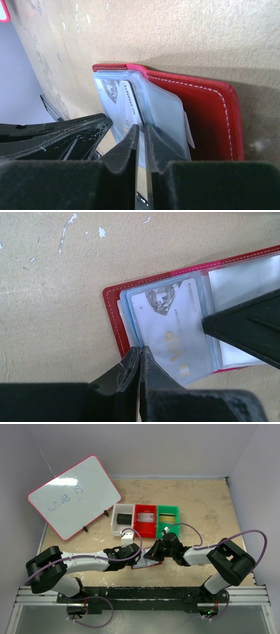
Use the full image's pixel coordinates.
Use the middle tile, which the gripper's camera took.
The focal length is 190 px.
Right now, the silver-white credit card seen at [167, 330] is 1.1 inches from the gripper tips.
